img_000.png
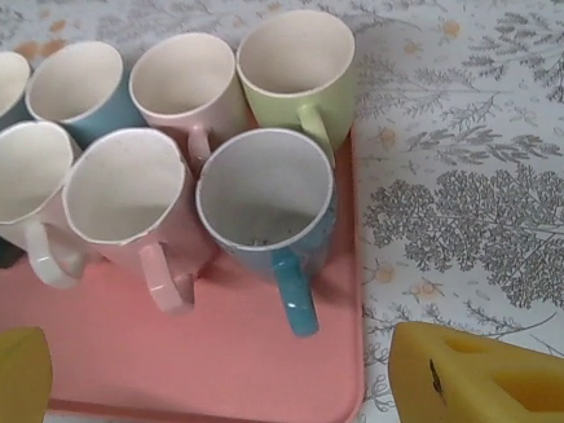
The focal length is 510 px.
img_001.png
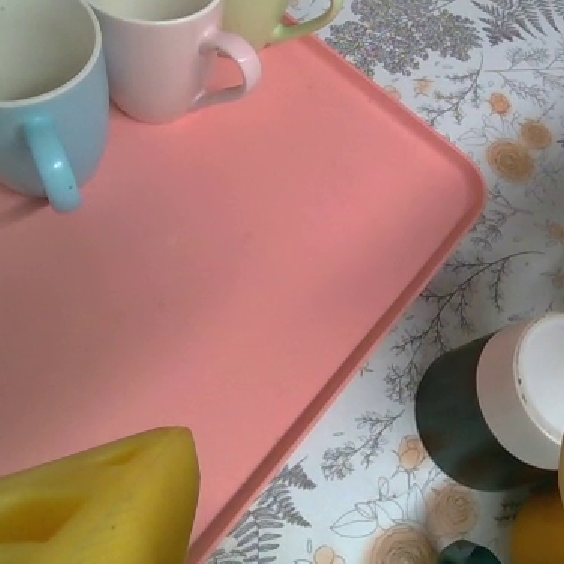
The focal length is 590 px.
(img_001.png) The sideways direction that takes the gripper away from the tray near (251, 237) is right.
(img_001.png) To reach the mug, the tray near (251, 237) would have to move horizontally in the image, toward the left.
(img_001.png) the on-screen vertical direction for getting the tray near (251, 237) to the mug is up
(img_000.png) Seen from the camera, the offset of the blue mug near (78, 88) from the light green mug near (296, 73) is 17.8 cm to the left, 0.8 cm down and 3.1 cm forward.
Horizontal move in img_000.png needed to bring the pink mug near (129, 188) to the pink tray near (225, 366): right.
